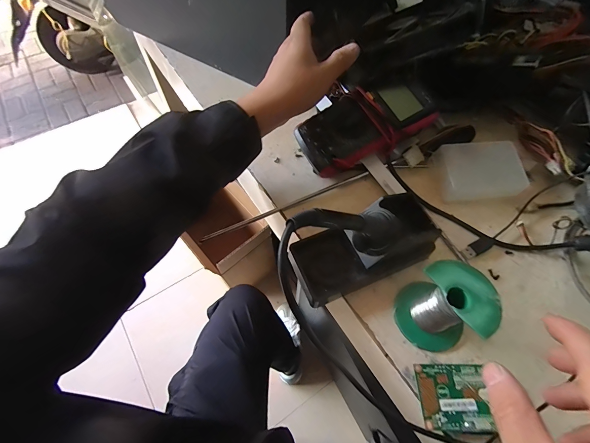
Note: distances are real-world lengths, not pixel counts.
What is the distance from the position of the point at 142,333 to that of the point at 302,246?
3.103 ft

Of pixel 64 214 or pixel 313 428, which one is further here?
pixel 313 428

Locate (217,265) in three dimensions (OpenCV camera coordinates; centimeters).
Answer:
(-20.4, 11.6, 77.2)

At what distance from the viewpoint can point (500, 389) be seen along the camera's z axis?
0.555 ft

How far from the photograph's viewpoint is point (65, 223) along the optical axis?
245 millimetres

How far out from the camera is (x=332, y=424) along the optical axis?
88.8cm

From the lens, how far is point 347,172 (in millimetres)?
393

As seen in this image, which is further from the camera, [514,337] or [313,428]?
[313,428]

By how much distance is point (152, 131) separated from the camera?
0.946 ft

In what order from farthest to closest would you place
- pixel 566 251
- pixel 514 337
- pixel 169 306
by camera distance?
pixel 169 306, pixel 566 251, pixel 514 337

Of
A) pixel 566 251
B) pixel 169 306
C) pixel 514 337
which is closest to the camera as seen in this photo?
pixel 514 337

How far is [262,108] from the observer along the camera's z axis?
0.972 feet

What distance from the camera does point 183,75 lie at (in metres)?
0.496

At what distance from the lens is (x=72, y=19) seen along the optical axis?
53.83 inches

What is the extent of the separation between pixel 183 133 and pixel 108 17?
5.361 feet

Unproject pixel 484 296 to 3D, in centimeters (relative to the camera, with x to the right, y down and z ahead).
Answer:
(16.4, 6.5, 25.5)

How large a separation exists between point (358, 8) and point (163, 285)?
995 millimetres

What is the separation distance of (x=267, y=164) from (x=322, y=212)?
225mm

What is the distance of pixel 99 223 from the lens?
255mm

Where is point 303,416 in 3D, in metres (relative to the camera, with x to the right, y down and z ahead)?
(0.024, 0.590, 0.895)

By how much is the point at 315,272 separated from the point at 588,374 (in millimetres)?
219

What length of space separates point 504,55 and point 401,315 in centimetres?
34.7

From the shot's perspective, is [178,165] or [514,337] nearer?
[178,165]
